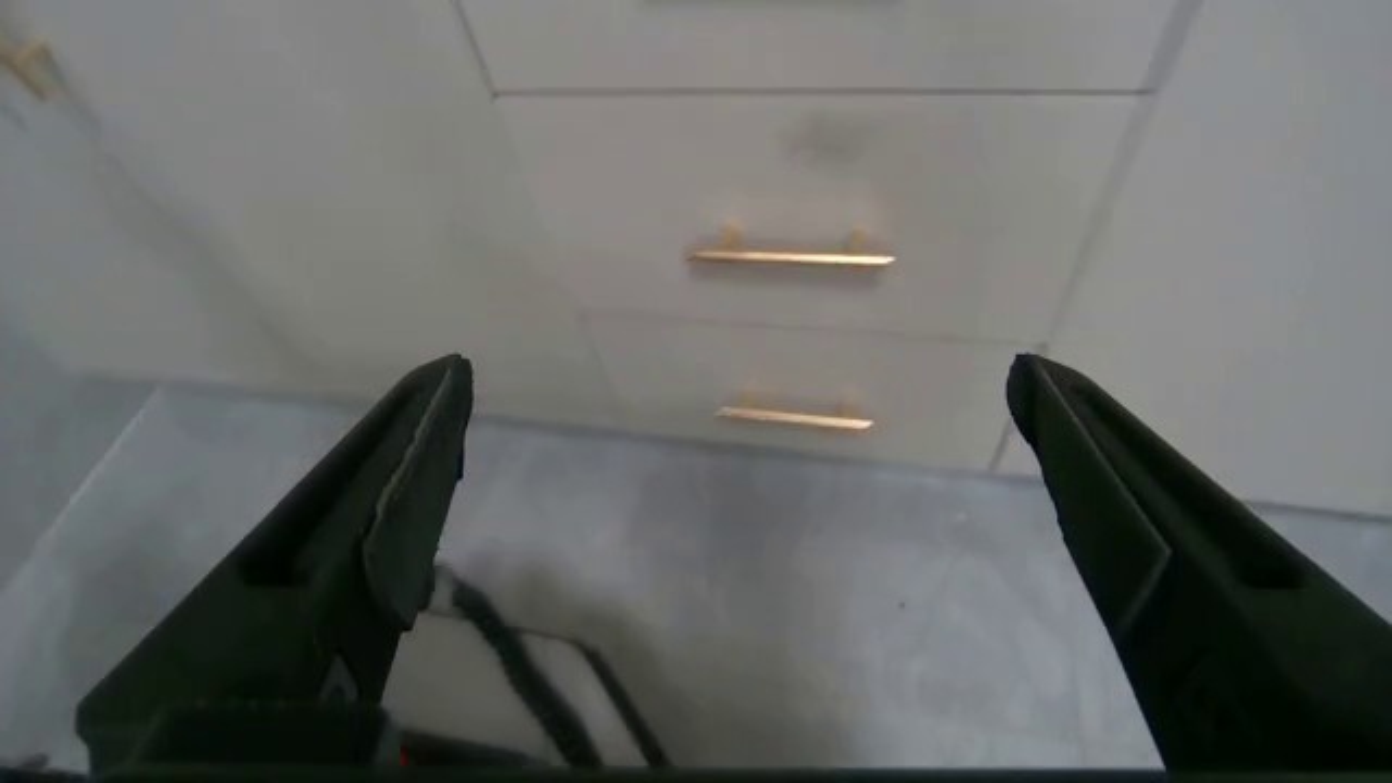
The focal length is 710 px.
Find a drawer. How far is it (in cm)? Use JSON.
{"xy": [960, 175], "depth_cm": 47.8}
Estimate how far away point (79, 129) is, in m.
0.623
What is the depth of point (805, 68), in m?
0.433
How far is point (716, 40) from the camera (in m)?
0.428
